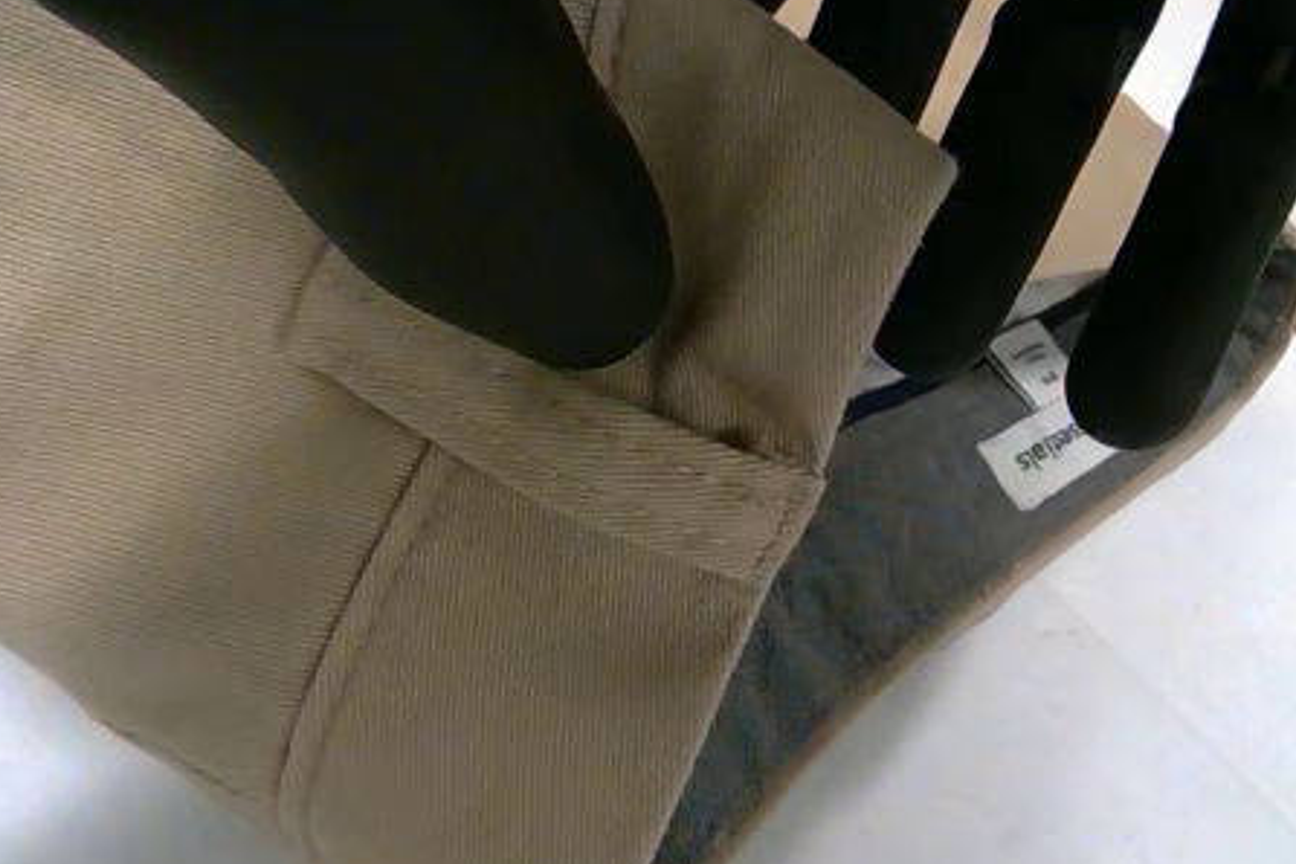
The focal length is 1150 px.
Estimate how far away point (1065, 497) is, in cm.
24.7
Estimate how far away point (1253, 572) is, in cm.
25.3
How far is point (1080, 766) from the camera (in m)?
0.203
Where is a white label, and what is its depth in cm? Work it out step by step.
Position in the image: (1042, 453)
Edges: (1024, 419), (1069, 486)
Apparent size = √((1069 - 1024)² + (486 - 419)²) = 81 px
Real size ≈ 1.8 cm
Distance from the camera = focal length × real size / apparent size = 1150 × 1.8 / 81 = 25.6 cm
